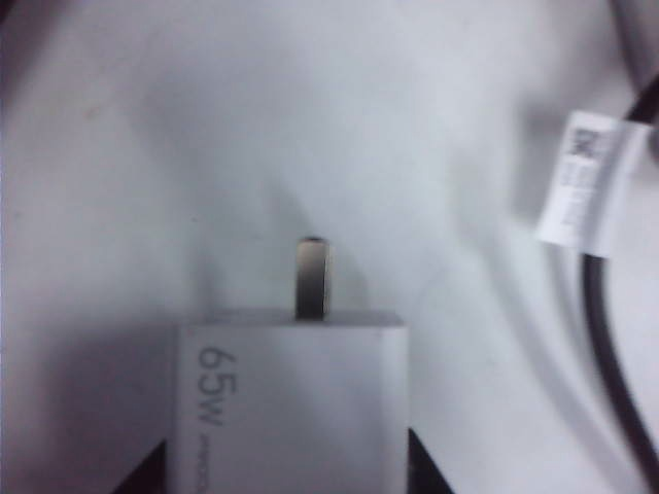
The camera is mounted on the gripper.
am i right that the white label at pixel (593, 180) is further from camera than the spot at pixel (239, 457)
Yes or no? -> Yes.
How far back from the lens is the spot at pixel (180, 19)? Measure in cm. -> About 12.7 centimetres.
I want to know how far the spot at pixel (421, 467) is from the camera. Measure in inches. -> About 3.3 inches.
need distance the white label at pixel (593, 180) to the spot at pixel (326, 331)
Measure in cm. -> About 8.6 centimetres.
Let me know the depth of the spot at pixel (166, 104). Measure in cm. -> About 12.4 centimetres.
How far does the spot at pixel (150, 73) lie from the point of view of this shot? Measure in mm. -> About 124 millimetres.
